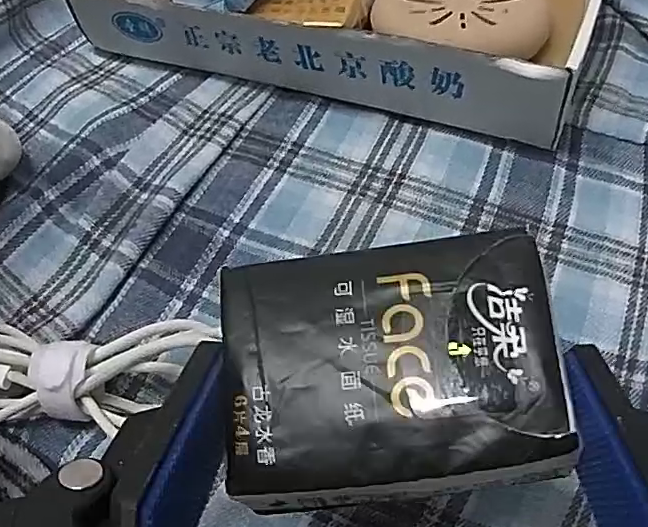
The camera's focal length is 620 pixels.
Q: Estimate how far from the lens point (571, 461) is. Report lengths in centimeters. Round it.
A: Approximately 10 centimeters
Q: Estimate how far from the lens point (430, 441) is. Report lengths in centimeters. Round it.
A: Approximately 10 centimeters
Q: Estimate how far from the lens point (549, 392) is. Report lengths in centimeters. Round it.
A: Approximately 10 centimeters
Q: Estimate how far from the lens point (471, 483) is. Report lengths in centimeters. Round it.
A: Approximately 10 centimeters
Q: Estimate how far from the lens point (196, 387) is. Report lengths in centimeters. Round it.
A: Approximately 10 centimeters
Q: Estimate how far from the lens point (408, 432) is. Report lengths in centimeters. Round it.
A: Approximately 10 centimeters
